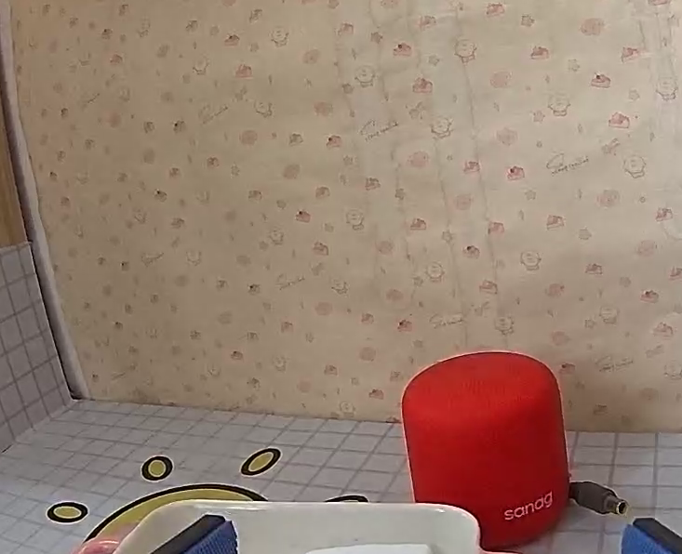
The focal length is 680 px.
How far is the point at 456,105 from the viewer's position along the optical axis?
37.5 cm

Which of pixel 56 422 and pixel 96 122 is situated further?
pixel 56 422

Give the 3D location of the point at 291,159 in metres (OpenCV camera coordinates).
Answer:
(-0.031, -0.073, 0.425)

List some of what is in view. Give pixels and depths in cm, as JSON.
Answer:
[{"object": "red speaker", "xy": [484, 460], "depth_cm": 29.1}]

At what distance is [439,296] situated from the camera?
16.32 inches

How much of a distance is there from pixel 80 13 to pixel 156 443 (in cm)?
31.7

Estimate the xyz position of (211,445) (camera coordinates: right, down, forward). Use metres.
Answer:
(-0.091, 0.114, 0.465)

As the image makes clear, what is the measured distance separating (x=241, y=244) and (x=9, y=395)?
0.784 feet

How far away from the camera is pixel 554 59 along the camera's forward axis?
344mm

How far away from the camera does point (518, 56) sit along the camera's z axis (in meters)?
0.35

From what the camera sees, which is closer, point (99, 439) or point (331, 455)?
point (331, 455)

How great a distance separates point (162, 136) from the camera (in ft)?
1.50

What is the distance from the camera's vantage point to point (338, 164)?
0.41 meters

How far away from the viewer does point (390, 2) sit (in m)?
0.37

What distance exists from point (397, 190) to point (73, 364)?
1.131 feet

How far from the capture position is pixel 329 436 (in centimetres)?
45.3

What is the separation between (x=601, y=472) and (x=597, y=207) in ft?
0.48

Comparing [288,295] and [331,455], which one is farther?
[288,295]
